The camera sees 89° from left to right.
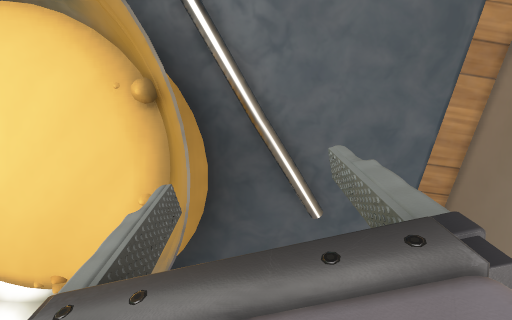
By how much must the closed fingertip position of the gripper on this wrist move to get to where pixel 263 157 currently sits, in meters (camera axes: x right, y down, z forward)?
(0.013, -0.018, 0.173)

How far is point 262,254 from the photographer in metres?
0.072

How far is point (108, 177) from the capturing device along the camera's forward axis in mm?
284

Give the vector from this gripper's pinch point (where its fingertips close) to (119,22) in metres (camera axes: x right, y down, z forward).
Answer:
(-0.123, -0.142, 0.056)

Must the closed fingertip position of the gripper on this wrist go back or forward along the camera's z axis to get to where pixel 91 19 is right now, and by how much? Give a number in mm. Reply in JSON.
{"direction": "forward", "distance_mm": 84}

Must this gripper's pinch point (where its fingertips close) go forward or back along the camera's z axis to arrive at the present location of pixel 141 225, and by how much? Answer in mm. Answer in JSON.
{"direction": "back", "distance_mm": 51}

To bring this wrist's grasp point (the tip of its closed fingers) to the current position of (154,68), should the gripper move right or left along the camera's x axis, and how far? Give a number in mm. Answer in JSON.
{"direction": "left", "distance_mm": 84}

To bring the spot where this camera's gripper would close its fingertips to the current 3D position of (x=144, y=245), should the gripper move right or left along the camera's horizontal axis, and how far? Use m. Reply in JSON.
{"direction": "left", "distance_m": 0.054}

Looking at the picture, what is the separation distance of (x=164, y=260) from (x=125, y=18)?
22.9cm

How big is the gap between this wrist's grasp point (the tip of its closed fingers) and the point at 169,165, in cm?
15.5

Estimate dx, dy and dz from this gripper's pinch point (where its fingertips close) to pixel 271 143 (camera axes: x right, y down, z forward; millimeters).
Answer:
(22, -35, 139)

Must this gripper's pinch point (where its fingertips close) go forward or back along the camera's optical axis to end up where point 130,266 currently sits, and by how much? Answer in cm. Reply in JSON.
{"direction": "back", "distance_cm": 6.9}

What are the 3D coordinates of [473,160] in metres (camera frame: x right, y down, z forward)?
(0.926, 0.002, 1.114)

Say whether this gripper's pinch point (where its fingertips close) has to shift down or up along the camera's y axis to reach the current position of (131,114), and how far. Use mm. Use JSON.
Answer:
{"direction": "up", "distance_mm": 64}

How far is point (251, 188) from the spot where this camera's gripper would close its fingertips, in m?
0.188

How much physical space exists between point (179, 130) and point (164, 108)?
6.6 cm

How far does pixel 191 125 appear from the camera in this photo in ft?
1.038

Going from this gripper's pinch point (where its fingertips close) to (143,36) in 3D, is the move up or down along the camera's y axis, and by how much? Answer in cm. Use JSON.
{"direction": "up", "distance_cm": 10.9}

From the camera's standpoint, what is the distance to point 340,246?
0.223 feet
